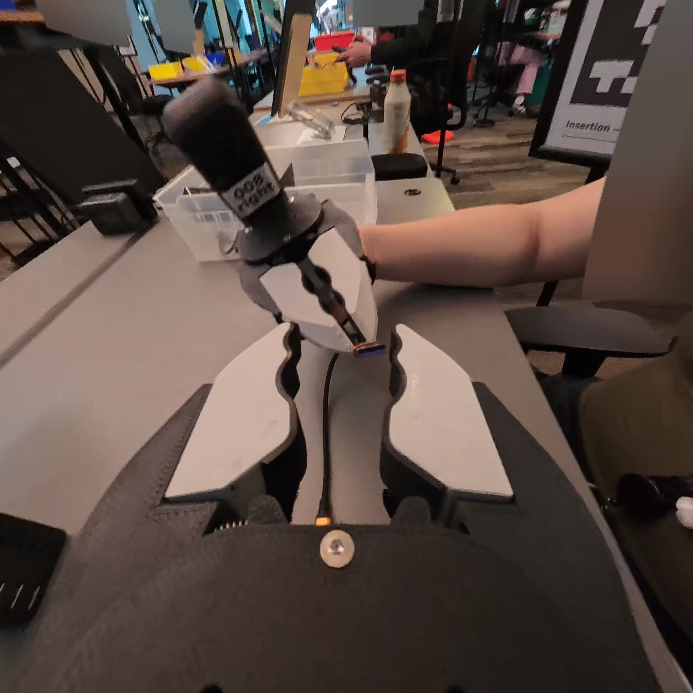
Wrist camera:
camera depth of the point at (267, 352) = 0.106 m.
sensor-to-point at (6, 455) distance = 0.260 m.
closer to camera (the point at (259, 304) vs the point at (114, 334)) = The point at (259, 304).
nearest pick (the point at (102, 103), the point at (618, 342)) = The point at (618, 342).
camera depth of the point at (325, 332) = 0.169 m.
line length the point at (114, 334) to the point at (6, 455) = 0.152 m.
